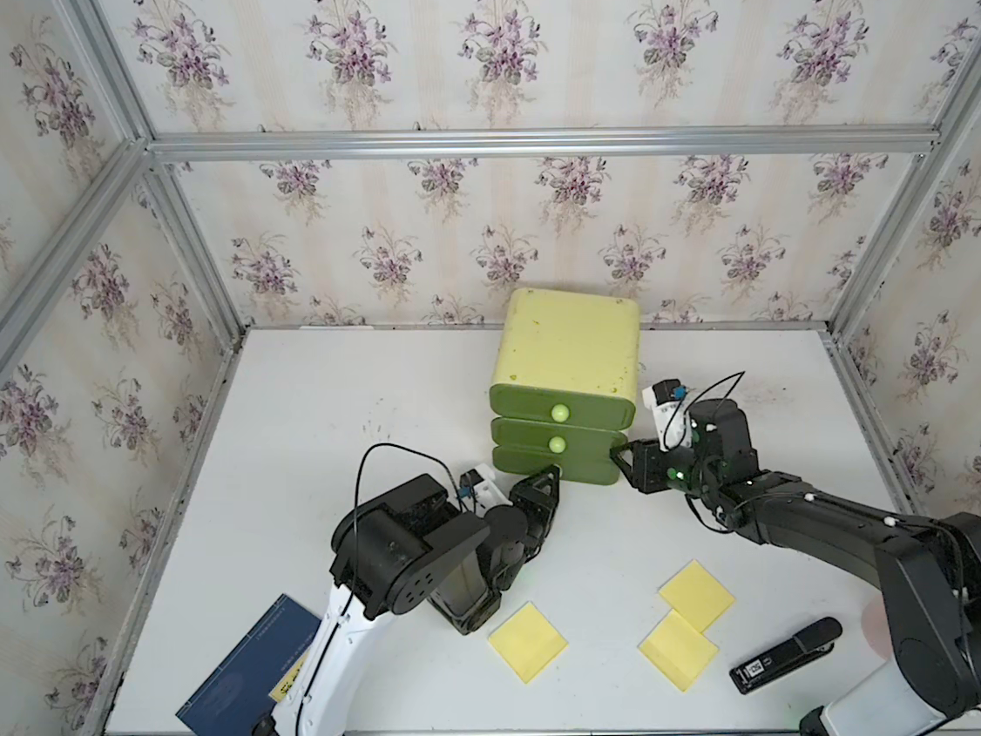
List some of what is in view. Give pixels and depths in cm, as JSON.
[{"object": "green three-drawer cabinet", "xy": [566, 364], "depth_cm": 88.3}, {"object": "black stapler", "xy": [808, 645], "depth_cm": 80.3}, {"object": "dark blue book", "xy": [228, 707], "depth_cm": 78.9}]
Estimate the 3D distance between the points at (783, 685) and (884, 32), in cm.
88.8
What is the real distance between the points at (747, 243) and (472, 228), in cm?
49.4
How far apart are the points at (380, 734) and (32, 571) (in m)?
0.490
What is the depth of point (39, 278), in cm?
73.6
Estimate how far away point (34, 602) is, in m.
0.762
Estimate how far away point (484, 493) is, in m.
0.930
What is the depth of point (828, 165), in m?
1.036
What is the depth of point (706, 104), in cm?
96.0
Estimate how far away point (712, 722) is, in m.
0.787
